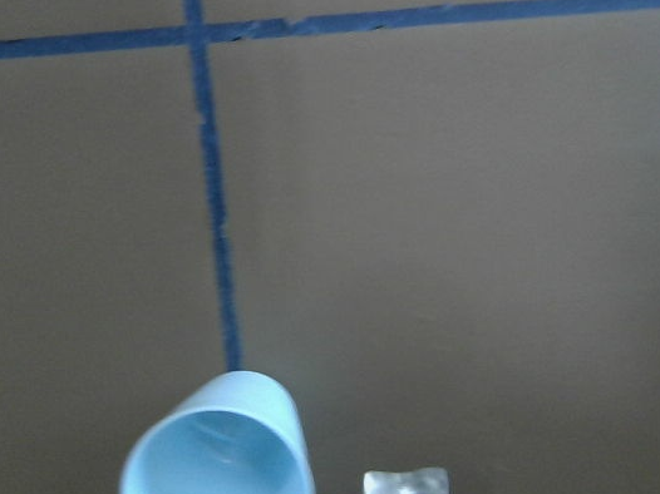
The image puts the spot at pixel (372,366) at a depth of 324 mm.
Relative to the camera, the spot at pixel (242,380) sits at a depth of 299 mm.
Looking through the camera, the spot at pixel (604,196) is about 315 mm away.
The spot at pixel (429,312) sits 321 mm from the camera.
From the viewpoint of this photo, the spot at pixel (10,21) is 306 mm away.
Measured from the camera, the spot at pixel (383,415) is 326 mm away.
The spot at pixel (267,189) sits 314 mm from the camera.
